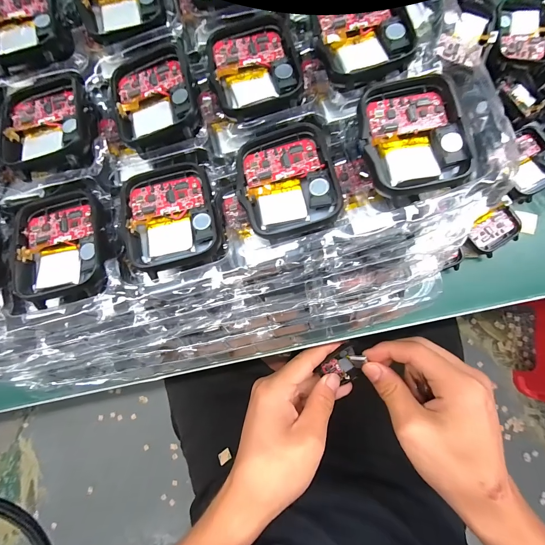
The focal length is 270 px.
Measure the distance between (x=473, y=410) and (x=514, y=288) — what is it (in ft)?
0.29

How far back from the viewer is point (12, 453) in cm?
85.0

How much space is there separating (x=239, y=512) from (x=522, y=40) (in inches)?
14.98

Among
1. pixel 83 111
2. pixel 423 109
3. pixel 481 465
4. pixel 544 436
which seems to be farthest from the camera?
pixel 544 436

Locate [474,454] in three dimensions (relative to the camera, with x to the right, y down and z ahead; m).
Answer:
(0.137, 0.123, 0.181)

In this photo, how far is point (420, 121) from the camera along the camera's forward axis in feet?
0.34

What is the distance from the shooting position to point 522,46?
18.0cm

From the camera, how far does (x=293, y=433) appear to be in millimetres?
207

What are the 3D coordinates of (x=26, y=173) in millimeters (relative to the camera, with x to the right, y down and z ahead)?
(-106, -43, 119)

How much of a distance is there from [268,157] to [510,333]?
110.0 cm

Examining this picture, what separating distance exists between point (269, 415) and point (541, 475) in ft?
3.63

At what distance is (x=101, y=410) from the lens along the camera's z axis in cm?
87.1

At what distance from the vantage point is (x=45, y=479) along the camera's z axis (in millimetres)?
833

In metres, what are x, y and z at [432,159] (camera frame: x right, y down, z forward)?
(0.061, -0.043, 0.104)

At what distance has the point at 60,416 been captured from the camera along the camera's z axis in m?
0.88

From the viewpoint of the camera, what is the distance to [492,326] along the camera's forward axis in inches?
34.69

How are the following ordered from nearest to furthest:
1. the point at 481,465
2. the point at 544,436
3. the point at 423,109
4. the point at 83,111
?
the point at 423,109
the point at 83,111
the point at 481,465
the point at 544,436

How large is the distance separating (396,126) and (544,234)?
17.4cm

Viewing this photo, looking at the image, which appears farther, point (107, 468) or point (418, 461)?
point (107, 468)

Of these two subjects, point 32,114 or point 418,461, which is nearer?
point 32,114

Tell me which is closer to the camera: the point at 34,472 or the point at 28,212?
the point at 28,212

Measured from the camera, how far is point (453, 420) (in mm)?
186

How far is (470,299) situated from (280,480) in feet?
0.62
